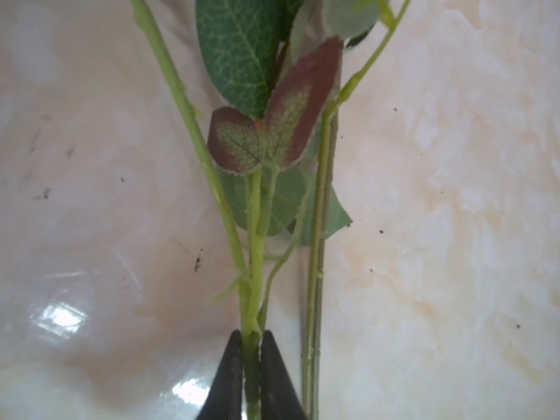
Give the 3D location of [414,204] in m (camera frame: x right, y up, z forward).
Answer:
(0.072, 0.003, 0.140)

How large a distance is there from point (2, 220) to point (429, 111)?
0.198 m

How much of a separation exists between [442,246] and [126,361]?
0.169 metres

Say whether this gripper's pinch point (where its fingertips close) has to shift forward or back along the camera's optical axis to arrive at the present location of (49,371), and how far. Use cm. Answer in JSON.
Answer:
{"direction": "back", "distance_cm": 1.8}

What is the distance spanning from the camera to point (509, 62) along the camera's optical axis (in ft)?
0.542

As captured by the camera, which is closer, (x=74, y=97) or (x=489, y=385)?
(x=74, y=97)

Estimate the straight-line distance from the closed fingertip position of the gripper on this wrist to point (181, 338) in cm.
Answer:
2.8

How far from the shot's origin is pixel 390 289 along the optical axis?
135mm

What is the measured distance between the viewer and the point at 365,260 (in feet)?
0.422

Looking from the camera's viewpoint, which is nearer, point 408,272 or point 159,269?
point 159,269

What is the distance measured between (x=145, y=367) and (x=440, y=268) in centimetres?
16.0

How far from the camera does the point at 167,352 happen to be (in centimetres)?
9.1

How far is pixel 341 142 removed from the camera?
12.0cm

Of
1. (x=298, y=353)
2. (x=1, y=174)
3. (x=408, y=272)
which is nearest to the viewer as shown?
(x=1, y=174)

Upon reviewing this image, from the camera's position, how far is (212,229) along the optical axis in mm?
97

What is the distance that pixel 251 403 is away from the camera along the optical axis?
3.35 inches

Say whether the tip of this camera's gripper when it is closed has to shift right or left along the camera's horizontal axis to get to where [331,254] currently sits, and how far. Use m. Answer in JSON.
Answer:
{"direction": "right", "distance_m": 0.038}

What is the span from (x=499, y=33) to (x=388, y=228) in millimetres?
134

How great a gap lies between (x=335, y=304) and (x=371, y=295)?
0.022 meters

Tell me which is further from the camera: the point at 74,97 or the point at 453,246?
the point at 453,246

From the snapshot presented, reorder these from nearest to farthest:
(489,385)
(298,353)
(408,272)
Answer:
(298,353), (408,272), (489,385)

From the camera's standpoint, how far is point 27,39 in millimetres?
70

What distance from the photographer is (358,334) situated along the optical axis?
0.129 m

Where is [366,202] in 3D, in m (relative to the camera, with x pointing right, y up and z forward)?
(0.043, 0.004, 0.128)

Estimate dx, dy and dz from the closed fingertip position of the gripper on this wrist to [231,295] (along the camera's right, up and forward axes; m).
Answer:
(-0.008, 0.016, 0.008)

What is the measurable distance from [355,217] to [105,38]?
12.8cm

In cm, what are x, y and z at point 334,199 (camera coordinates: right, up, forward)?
(2.5, 0.5, 11.9)
